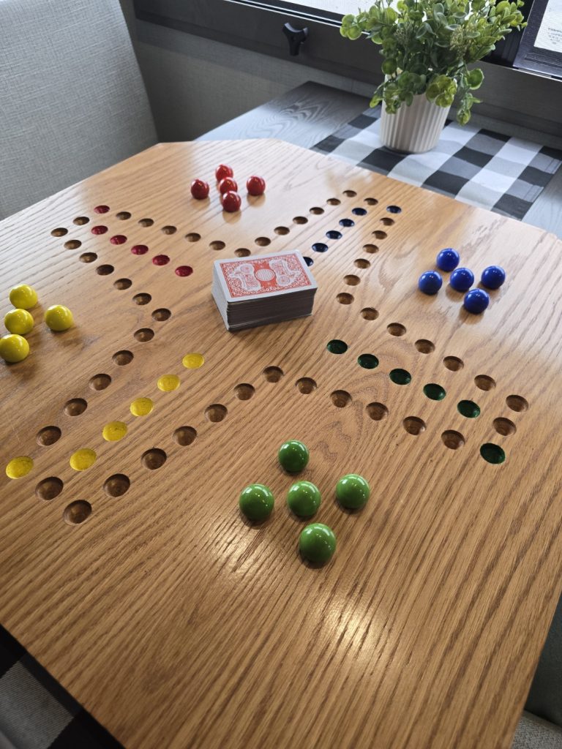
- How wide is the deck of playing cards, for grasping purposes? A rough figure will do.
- 0.07 metres
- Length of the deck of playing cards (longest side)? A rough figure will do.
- 0.10 metres
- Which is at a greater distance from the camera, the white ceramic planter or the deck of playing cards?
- the white ceramic planter
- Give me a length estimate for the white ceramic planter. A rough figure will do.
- 0.10 metres
